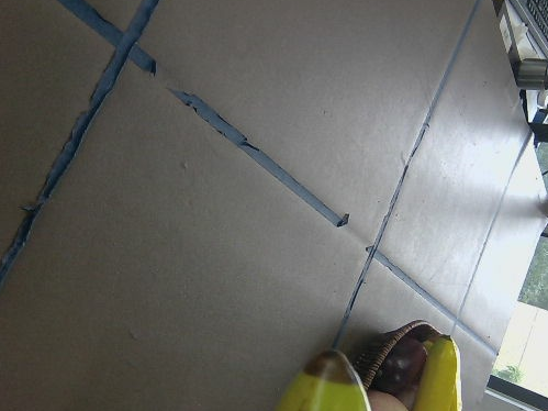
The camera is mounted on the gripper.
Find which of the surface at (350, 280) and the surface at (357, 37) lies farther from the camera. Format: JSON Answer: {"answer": "surface at (350, 280)"}
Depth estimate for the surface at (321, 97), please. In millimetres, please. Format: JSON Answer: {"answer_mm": 466}
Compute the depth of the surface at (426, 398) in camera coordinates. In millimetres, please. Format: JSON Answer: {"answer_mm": 622}
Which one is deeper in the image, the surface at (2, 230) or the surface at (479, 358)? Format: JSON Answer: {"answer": "surface at (479, 358)"}
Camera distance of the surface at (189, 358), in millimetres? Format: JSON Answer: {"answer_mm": 410}
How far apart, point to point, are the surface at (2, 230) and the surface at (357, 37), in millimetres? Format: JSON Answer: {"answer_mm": 354}
